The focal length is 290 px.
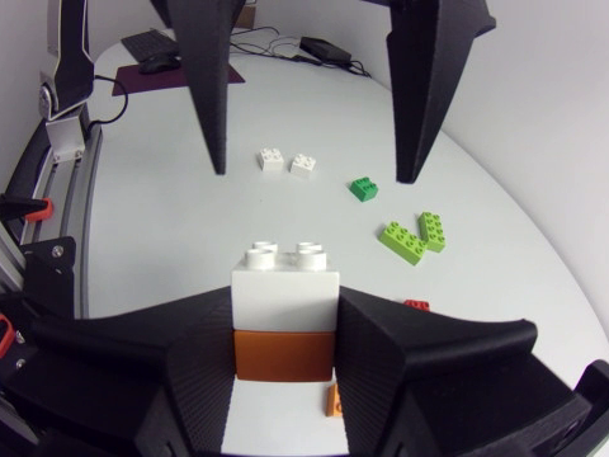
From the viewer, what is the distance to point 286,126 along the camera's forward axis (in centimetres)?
55.1

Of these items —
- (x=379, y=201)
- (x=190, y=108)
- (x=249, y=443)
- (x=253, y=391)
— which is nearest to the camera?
(x=249, y=443)

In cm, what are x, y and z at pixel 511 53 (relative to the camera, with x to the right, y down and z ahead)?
(54.0, -43.1, 49.0)

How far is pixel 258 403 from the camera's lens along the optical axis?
0.724 ft

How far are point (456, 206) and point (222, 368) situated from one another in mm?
540

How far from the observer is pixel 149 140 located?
429mm

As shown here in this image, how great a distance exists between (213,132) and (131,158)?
0.401 m

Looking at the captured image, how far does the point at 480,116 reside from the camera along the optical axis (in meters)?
0.650

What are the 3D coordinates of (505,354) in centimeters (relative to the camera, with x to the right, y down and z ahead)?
(3.7, 2.3, 3.9)

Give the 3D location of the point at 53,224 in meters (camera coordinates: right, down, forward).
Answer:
(-0.279, 0.000, 0.233)

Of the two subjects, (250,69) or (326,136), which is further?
(250,69)

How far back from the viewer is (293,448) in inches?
7.78

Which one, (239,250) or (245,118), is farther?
(245,118)

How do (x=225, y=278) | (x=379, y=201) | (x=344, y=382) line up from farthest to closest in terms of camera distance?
(x=379, y=201) > (x=225, y=278) > (x=344, y=382)

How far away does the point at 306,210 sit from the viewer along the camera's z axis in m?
0.398

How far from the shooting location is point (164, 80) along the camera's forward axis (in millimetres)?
610

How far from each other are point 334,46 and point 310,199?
96.1cm

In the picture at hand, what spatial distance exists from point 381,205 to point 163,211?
1.054 ft

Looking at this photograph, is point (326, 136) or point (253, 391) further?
point (326, 136)

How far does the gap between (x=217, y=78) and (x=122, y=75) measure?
80.6cm

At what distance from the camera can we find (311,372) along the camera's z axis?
0.277 ft

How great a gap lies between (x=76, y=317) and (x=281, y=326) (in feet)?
0.748

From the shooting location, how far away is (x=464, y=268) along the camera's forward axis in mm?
394
